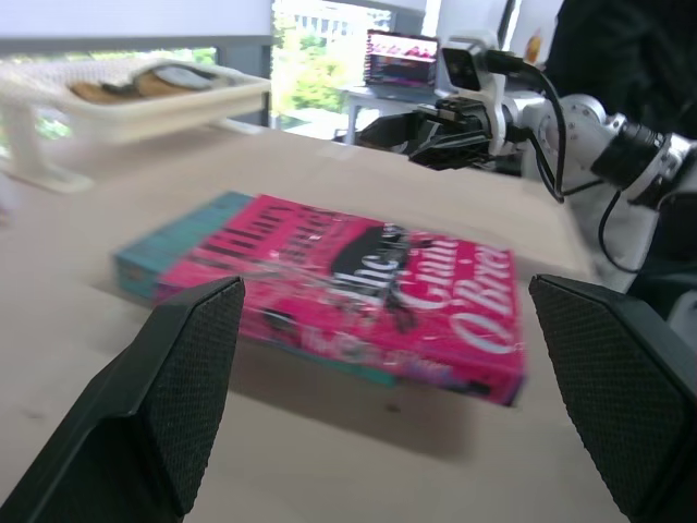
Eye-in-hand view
distance from camera to pixel column 98, row 289?
A) 670mm
B) 337mm
C) 169mm
D) 85mm
-> B)
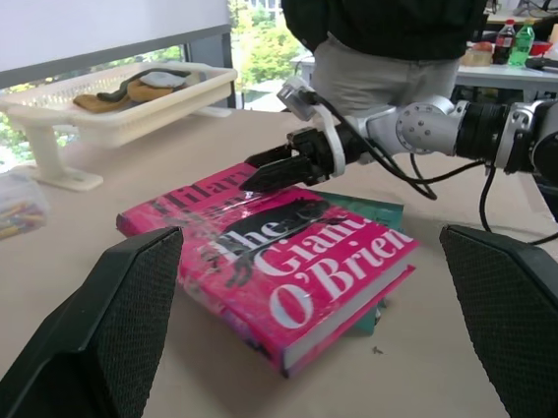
distance from camera to pixel column 322, row 363?
A) 283mm
B) 61mm
C) 131mm
-> A)
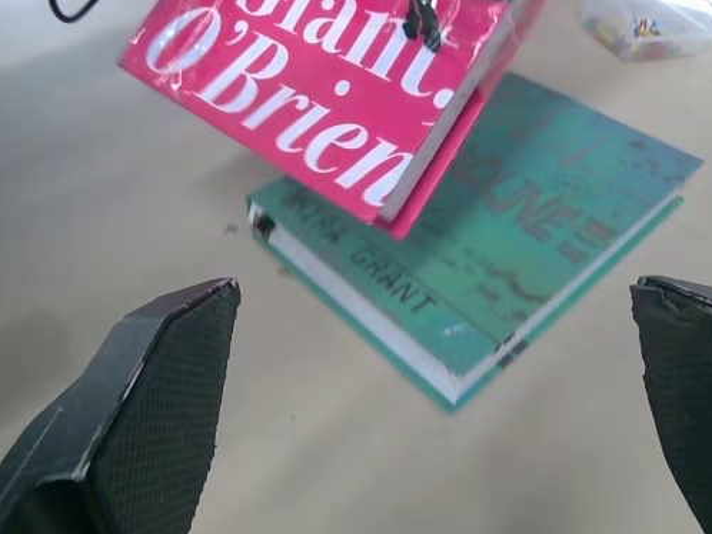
distance from camera to pixel column 418, row 77?
A) 198mm
B) 91mm
-> A)
